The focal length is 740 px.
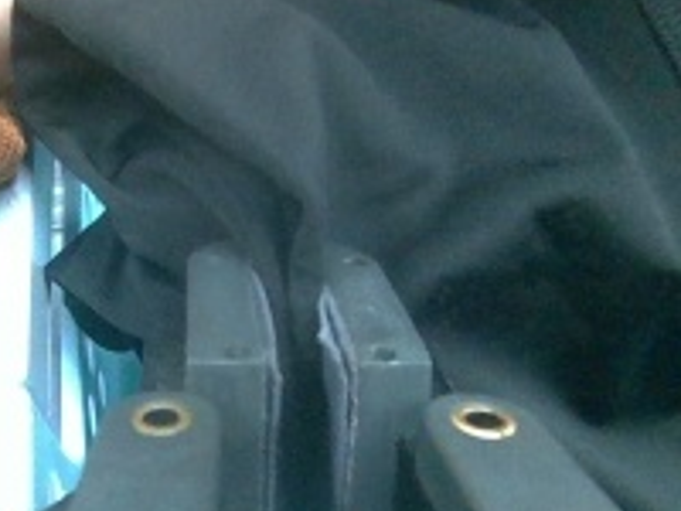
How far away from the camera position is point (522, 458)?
70 millimetres

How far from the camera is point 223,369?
7.8cm

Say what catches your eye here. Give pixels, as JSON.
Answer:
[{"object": "black cloth", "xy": [543, 141]}]

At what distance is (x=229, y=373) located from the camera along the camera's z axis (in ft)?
0.255

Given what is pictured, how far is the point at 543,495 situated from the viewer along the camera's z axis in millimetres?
65

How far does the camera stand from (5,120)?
13.1 cm
